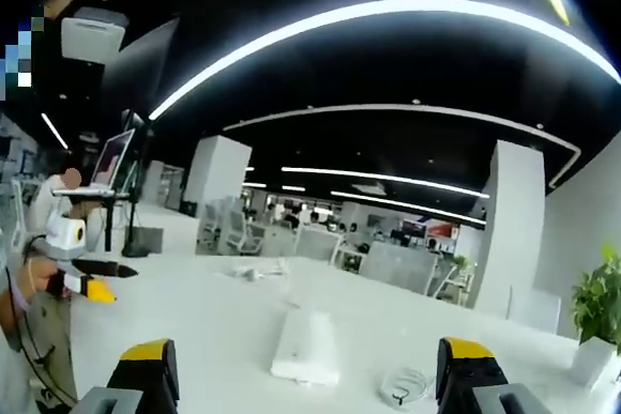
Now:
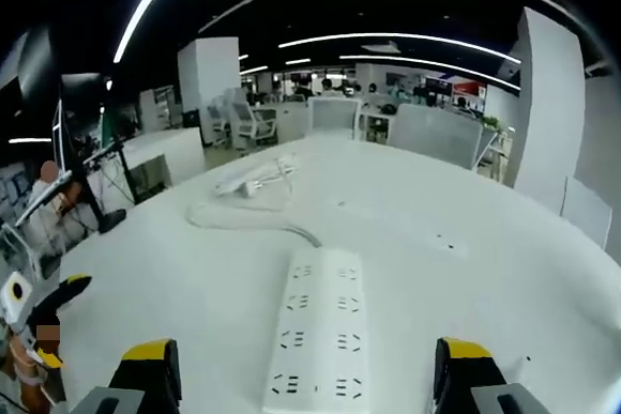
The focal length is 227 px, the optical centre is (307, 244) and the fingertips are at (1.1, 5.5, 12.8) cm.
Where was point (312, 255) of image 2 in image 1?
[303, 314]
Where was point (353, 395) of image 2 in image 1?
[331, 371]
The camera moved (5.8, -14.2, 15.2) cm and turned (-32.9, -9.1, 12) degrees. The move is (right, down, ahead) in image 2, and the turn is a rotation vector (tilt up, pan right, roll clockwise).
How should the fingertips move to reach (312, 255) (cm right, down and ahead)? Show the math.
Match in image 1: (303, 314)
Lens distortion: small
With the camera's turn undone = (303, 314) rotated by (32.9, 9.1, -12) degrees = (341, 176)
Disparity in y = 176 - 255 = -79 px
Pixels from centre = 176 - 244 = -68 px
Depth = (focal length · move down - pixels from centre · move ahead) / disparity = (227 · (-14.2) - (-68) · 15.2) / (-79) = (-3223.4 - (-1033.6)) / (-79) = -2189.8 / (-79) = 27.7 cm
Right of the camera = (x - centre x) · depth / focal length = (312 - 307) · 27.7 / 227 = 0.6 cm
Down from the camera = (y - centre y) · depth / focal length = (255 - 244) · 27.7 / 227 = 1.3 cm
Offset = (right, down, depth) - fingertips = (0.6, 1.3, 27.7) - (1.1, 5.5, 12.8) = (-0.5, -4.2, 14.9) cm
Between the fingers? no
